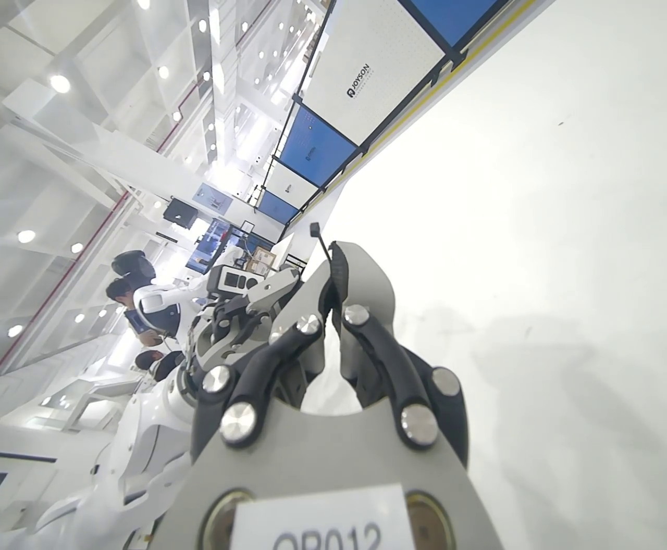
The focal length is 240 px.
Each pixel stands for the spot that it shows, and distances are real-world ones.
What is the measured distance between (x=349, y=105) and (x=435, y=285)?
2.281m

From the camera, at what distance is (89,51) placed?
8.488ft

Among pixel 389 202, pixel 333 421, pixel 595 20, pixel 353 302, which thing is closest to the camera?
pixel 333 421

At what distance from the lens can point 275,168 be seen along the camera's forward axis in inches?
116.88

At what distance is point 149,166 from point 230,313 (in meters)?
3.894

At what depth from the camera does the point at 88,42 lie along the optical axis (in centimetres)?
251.4

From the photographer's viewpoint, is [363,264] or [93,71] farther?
[93,71]

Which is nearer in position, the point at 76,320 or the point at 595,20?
the point at 595,20

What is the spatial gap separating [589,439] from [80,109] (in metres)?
4.765

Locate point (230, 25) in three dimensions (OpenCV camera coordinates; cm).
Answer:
(-187.9, -367.9, 366.6)

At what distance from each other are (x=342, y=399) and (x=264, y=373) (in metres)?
0.247

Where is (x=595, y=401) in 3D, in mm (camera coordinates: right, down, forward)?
(118, 69, 111)

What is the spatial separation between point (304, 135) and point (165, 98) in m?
3.063

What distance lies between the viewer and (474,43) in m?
1.578

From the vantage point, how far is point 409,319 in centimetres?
24.5

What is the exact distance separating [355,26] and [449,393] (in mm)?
2227

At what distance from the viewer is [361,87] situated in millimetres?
1896

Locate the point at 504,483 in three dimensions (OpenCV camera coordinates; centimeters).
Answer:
(8.3, 12.0, 12.4)

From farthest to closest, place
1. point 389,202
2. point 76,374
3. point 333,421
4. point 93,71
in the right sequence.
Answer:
point 76,374, point 93,71, point 389,202, point 333,421

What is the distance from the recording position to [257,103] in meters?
4.534

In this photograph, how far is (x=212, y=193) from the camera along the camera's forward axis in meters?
3.290

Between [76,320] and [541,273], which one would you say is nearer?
[541,273]

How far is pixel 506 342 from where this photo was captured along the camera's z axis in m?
0.157
